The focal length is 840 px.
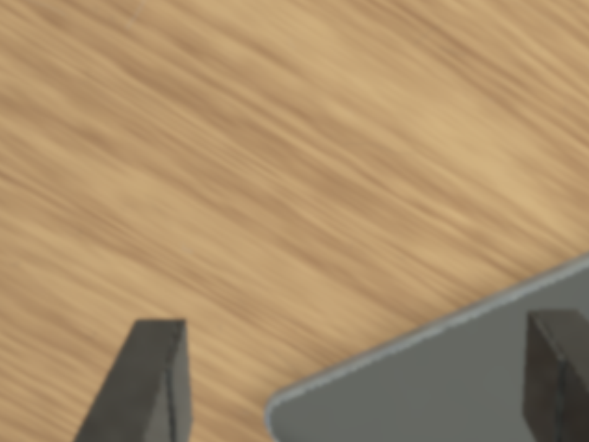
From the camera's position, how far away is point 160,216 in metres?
0.288

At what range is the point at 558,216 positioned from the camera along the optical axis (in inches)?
11.24

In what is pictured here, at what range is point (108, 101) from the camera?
275 millimetres

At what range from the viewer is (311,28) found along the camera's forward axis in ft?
0.874

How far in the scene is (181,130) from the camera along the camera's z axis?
27.8 cm

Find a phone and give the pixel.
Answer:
(459, 396)

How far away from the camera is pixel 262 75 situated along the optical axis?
0.271 meters

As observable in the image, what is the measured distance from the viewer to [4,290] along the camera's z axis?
298mm
